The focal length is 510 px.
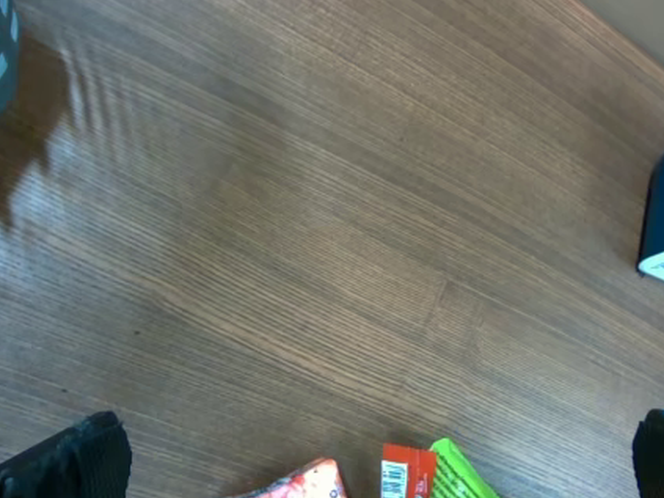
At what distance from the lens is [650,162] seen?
16.58 inches

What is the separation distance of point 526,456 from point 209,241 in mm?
263

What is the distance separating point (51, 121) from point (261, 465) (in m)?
0.232

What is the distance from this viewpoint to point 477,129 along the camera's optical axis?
38.1 centimetres

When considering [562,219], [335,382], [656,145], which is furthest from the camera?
[656,145]

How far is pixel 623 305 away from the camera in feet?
1.280

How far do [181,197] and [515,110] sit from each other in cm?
25.9

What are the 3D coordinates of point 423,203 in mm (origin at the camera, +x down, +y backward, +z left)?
(-32, -359, -65)

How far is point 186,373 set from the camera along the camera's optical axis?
30.3cm

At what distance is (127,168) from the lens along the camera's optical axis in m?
0.314

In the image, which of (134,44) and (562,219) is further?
(562,219)

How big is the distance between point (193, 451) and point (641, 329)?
34.8 cm

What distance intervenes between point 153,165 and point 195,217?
39 millimetres

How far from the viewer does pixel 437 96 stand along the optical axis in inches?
14.79

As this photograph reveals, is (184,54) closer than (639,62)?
Yes

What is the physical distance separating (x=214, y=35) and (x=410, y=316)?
0.736ft

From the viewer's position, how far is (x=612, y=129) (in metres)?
0.416

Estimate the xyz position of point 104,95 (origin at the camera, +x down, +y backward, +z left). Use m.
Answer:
(-0.091, -0.317, 0.133)

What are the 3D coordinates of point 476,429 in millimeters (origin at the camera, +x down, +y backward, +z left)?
(125, -341, -100)

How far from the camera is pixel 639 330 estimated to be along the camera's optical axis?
0.390 m

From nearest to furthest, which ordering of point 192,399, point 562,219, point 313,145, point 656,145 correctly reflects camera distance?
point 192,399 → point 313,145 → point 562,219 → point 656,145

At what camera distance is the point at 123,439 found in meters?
0.100

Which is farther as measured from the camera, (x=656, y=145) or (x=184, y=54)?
(x=656, y=145)
